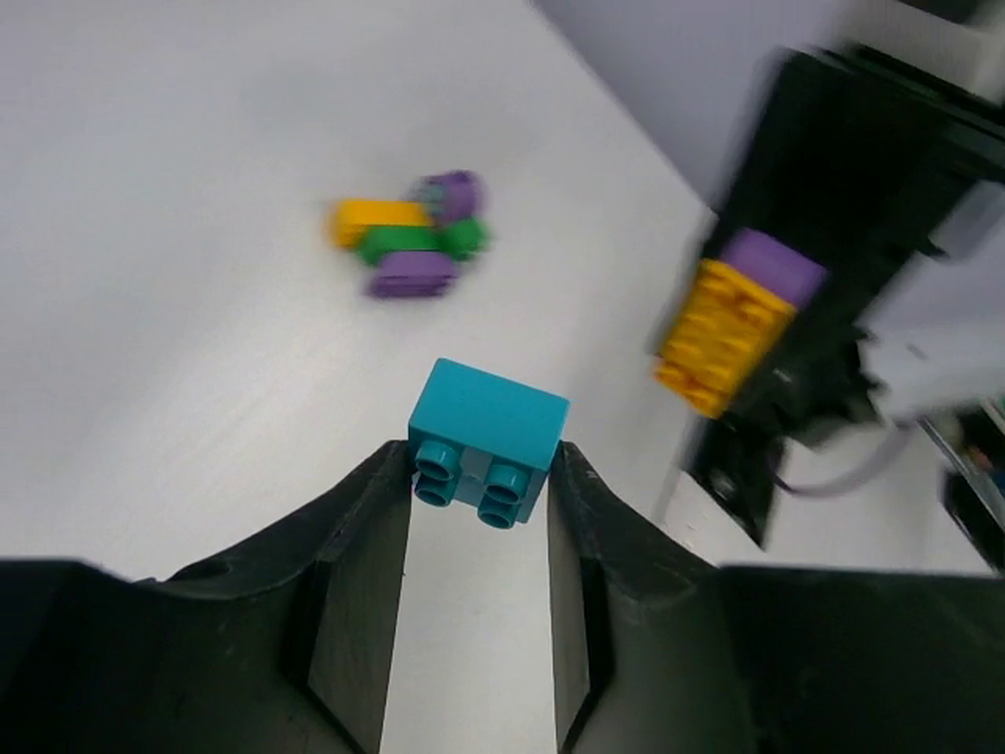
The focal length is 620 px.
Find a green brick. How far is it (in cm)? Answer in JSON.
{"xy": [385, 239], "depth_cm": 41.9}
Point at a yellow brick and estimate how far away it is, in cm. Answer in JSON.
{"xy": [354, 215], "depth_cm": 41.0}
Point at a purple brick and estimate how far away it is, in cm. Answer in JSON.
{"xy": [405, 274], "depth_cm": 41.9}
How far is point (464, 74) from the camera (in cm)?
57.0
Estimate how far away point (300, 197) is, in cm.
42.9
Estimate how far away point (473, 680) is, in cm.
38.5
